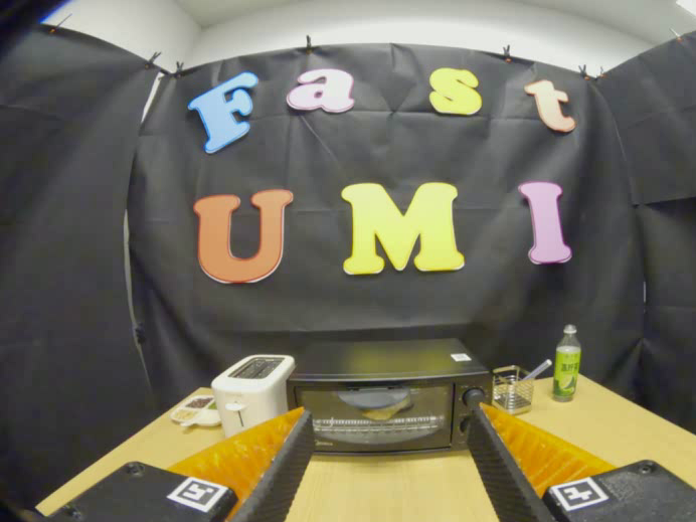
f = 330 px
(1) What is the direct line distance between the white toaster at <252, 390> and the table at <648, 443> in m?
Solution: 0.734
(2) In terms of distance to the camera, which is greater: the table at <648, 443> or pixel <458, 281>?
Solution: pixel <458, 281>
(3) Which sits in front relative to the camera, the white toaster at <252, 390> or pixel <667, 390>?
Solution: white toaster at <252, 390>
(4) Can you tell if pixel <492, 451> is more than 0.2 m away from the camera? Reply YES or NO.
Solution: NO
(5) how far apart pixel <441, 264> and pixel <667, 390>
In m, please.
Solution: 0.978
